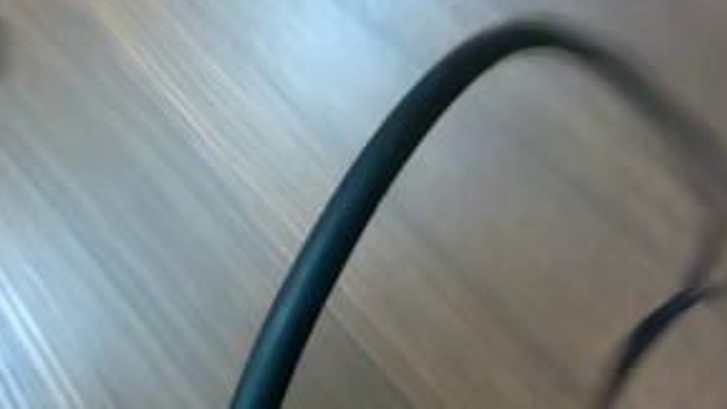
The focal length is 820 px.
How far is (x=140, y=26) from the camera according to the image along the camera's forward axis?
0.44m

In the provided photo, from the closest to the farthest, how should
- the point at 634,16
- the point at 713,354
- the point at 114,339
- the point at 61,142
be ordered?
the point at 713,354 → the point at 634,16 → the point at 114,339 → the point at 61,142

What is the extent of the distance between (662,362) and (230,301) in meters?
0.19

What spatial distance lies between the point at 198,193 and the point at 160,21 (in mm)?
101

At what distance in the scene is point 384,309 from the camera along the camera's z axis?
1.237 feet

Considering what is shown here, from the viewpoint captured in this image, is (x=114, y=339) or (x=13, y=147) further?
(x=13, y=147)

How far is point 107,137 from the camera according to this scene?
434mm

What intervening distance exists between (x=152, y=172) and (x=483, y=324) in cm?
18.3

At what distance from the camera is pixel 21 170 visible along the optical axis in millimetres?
447

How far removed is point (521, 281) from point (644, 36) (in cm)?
11.4

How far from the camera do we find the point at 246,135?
40.9 cm

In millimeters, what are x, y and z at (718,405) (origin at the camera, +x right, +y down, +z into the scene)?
(130, 75, 337)

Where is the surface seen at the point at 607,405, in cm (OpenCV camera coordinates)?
(9.3, 7.9, 34.7)

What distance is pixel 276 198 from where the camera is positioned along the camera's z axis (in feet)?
1.31

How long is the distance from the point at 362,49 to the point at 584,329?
160mm

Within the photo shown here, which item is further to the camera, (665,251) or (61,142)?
(61,142)

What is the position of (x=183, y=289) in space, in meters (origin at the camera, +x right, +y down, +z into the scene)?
(-0.092, 0.043, 0.407)

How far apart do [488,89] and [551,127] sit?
0.03 metres

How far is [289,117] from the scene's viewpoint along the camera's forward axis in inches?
15.91

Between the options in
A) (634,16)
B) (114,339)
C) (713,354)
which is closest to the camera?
(713,354)

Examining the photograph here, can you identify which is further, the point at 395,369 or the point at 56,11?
the point at 56,11

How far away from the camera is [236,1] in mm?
422

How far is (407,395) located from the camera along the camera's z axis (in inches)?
14.51
